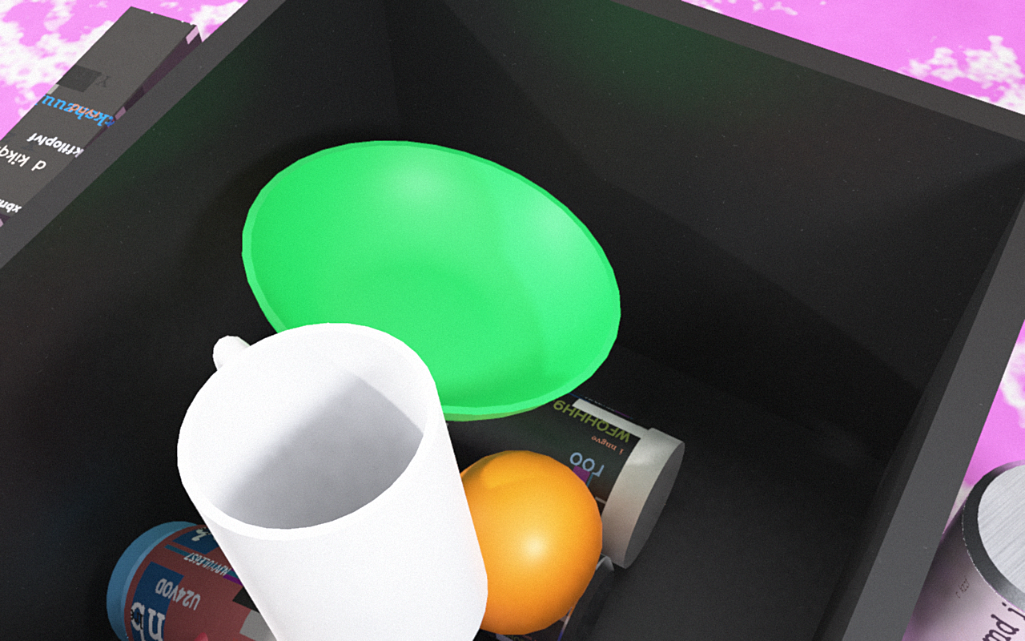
Q1. how much further back is the mug at (x=323, y=462) compared to the point at (x=373, y=560)
A1. ~7 centimetres

Q2. How far is the point at (x=43, y=495) from me, looking through this camera?
A2. ~43 centimetres

Q3. What distance is the point at (x=819, y=76) from the camera at?
A3. ~41 centimetres

Q4. What's the camera depth reading for the bowl at (x=437, y=269)?
A4. ~47 centimetres

Q5. Determine whether the point at (x=90, y=57) is positioned farther from the camera than the point at (x=259, y=318). True or false?
A5. true

Q6. Where along the depth axis is the point at (x=952, y=54), counting from the camera?
A6. ~74 centimetres

Q7. How long would a straight line from the mug at (x=323, y=462) to the bowl at (x=437, y=269) be?
A7. ~12 centimetres

